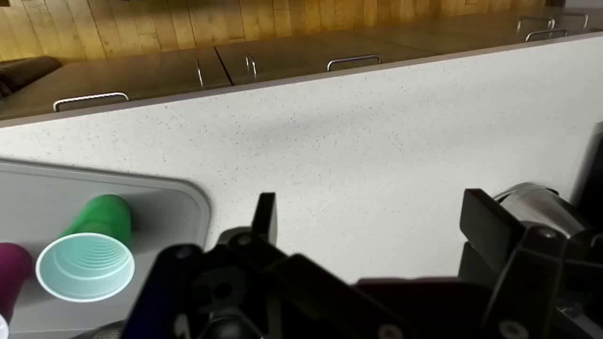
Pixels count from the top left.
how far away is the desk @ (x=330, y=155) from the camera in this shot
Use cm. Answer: I'd estimate 54.7 centimetres.
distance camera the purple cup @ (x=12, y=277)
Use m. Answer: About 0.415 metres from the camera.
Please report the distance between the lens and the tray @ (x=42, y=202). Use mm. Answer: Estimated at 446 millimetres.
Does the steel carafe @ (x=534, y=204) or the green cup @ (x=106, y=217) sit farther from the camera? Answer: The steel carafe is the more distant one.
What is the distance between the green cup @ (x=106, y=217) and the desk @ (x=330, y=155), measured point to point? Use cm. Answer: Looks like 31.9 centimetres.
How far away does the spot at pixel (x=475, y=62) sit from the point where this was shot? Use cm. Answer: Its depth is about 55.1 centimetres.
